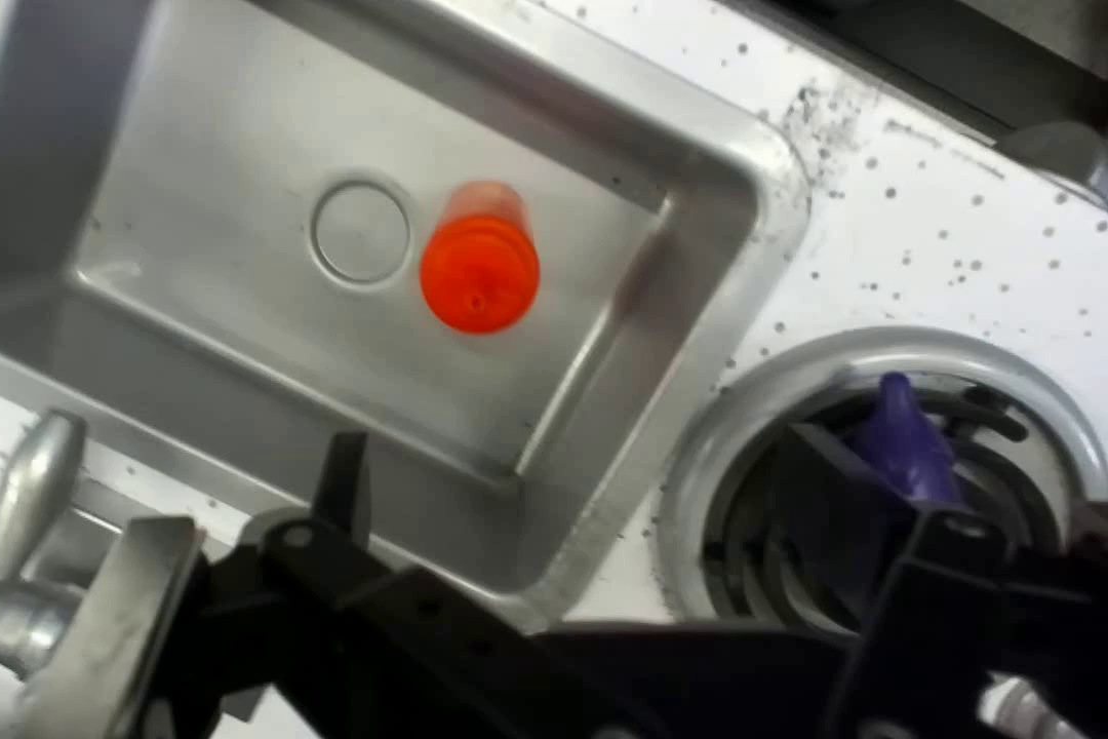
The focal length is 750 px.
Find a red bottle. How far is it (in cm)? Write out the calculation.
Pixel: (479, 272)
Edge pixels: (423, 257), (537, 257)
Apparent size = 537 - 423 = 114 px
Actual size ~ 3.1 cm
Depth = focal length * actual size / apparent size = 750 * 3.1 / 114 = 20.4 cm
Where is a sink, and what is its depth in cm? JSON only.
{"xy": [236, 256], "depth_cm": 29.9}
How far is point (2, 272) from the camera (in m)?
0.265
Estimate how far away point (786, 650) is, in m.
0.092
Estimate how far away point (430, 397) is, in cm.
30.8
